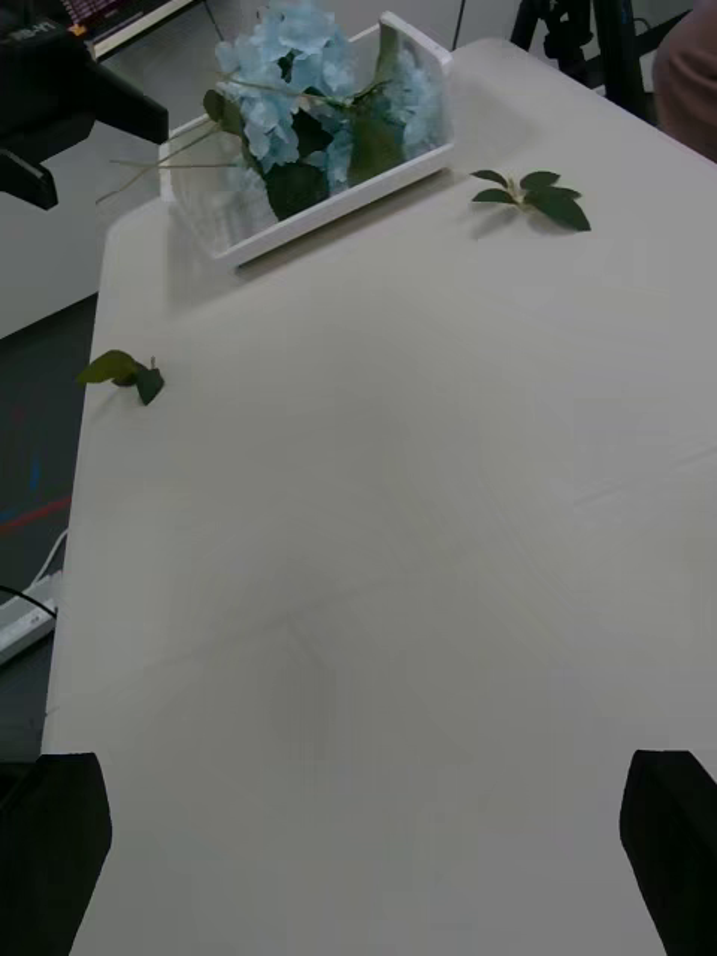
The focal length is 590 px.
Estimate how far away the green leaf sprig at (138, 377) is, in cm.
65.2
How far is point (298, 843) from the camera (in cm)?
34.3
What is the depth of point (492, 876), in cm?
30.2
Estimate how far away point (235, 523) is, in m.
0.51
